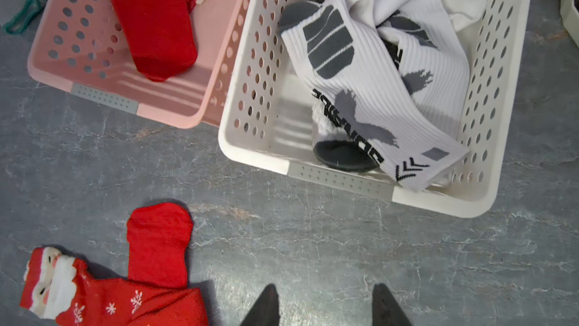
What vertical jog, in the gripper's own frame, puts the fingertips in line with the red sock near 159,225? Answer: Shift 10.8 centimetres down.
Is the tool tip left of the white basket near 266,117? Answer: No
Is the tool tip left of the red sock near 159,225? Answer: No
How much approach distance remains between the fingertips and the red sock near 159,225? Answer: About 16.6 centimetres, forward only.
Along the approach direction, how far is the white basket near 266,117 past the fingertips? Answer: Still 19.2 centimetres.
